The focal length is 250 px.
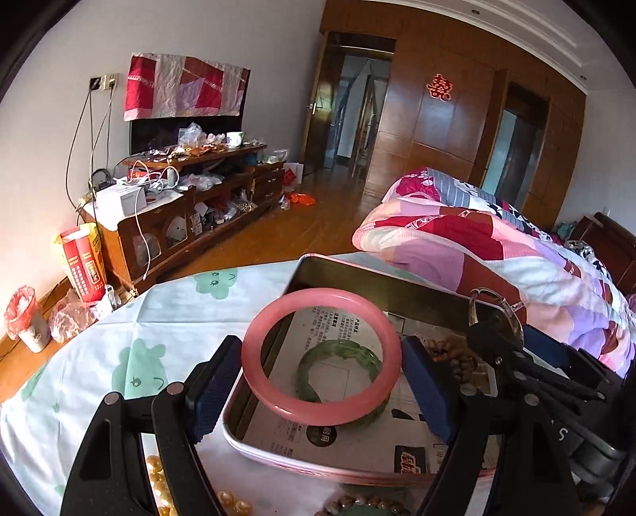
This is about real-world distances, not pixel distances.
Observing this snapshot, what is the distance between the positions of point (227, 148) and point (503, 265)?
4.384 ft

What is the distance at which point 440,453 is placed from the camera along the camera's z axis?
11.8cm

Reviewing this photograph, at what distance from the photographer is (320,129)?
2.983m

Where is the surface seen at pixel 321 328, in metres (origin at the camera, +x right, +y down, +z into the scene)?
(0.001, 0.044, 0.192)

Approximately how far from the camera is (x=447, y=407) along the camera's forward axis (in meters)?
0.064

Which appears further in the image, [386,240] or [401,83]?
[401,83]

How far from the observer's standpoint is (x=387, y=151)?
256.9cm

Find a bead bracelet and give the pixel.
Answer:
[366,504]

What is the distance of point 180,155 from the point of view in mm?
947

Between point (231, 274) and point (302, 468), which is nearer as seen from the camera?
point (302, 468)

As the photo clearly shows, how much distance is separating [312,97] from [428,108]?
54.29 inches

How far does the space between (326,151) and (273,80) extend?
6.121ft

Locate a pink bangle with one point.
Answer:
(278, 314)

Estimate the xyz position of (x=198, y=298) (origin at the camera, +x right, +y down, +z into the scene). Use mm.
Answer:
(-104, 21, 191)

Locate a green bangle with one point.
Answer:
(338,351)

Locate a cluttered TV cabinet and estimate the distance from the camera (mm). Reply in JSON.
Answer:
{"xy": [191, 206], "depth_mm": 1068}

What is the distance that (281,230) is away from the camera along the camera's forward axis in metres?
1.660

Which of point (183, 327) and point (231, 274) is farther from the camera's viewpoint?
point (231, 274)

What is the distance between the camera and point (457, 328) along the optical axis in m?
0.208

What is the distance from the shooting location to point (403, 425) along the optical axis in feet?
0.451

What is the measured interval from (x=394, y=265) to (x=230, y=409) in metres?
0.454

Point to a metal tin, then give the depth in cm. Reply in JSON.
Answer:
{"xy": [358, 274], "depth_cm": 19.8}
